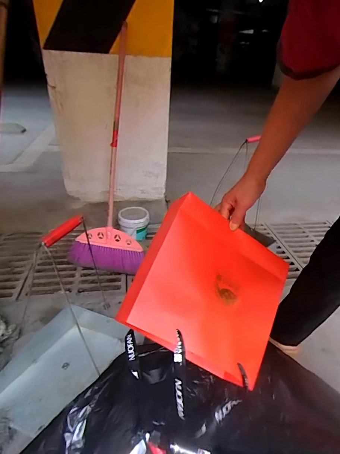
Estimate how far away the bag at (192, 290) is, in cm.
51.0
